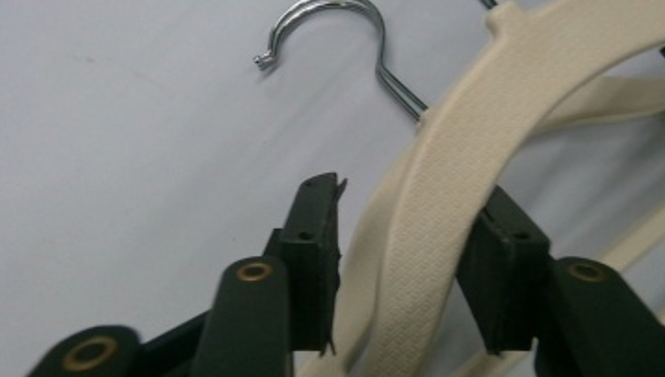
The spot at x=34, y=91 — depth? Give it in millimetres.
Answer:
185
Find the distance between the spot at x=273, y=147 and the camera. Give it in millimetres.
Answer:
153
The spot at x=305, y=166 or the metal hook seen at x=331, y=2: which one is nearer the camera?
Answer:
spot at x=305, y=166
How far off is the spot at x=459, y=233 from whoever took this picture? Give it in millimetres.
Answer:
74
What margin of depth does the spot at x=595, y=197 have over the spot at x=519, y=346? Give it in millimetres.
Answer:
54
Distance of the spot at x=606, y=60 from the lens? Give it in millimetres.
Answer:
80
